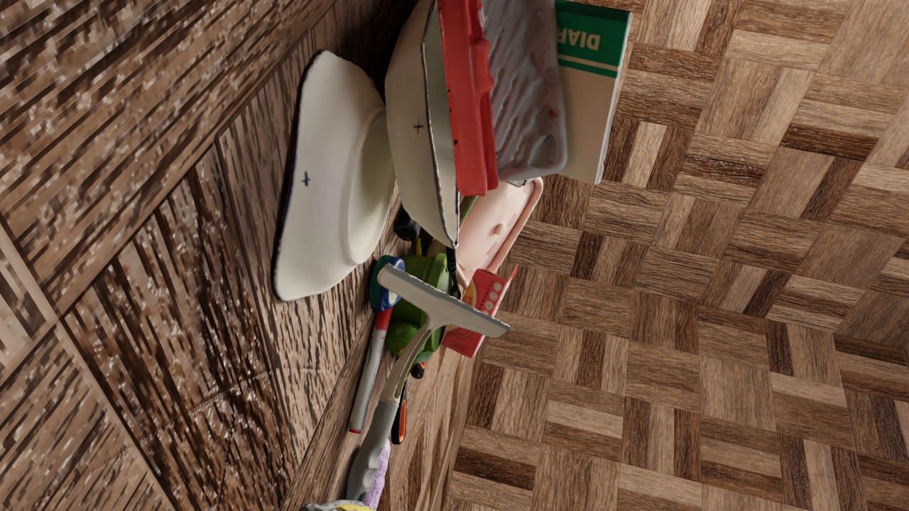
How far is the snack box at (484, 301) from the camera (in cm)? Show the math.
Edges: (516, 265), (469, 358)
Real size ~ 13.3 cm
Size in pixels = sqrt((516 - 469)**2 + (358 - 265)**2) = 104 px
Focal length ~ 650 px
Distance = focal length * real size / size in pixels = 650 * 13.3 / 104 = 83.1 cm
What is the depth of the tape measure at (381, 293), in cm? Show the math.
Edges: (389, 255), (381, 311)
Real size ~ 5.7 cm
Size in pixels = sqrt((389 - 381)**2 + (311 - 255)**2) = 57 px
Distance = focal length * real size / size in pixels = 650 * 5.7 / 57 = 65.0 cm
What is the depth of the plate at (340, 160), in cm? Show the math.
Edges: (330, 50), (291, 301)
Real size ~ 18.0 cm
Size in pixels = sqrt((330 - 291)**2 + (301 - 50)**2) = 254 px
Distance = focal length * real size / size in pixels = 650 * 18.0 / 254 = 46.1 cm
